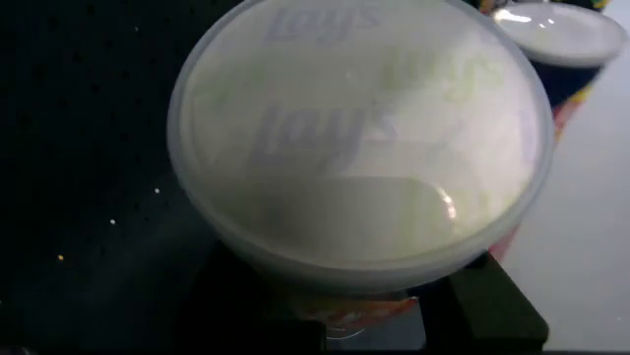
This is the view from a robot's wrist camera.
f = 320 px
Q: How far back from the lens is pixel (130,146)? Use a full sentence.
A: The distance from the camera to pixel (130,146) is 30.2 centimeters.
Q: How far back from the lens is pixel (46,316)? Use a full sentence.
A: The distance from the camera to pixel (46,316) is 29.3 centimeters.
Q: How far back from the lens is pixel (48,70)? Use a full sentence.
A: The distance from the camera to pixel (48,70) is 22.9 centimeters.
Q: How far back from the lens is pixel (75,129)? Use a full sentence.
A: The distance from the camera to pixel (75,129) is 26.1 centimeters.
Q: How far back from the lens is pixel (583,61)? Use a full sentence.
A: The distance from the camera to pixel (583,61) is 17.3 centimeters.
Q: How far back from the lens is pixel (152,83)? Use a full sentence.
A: The distance from the camera to pixel (152,83) is 28.8 centimeters.
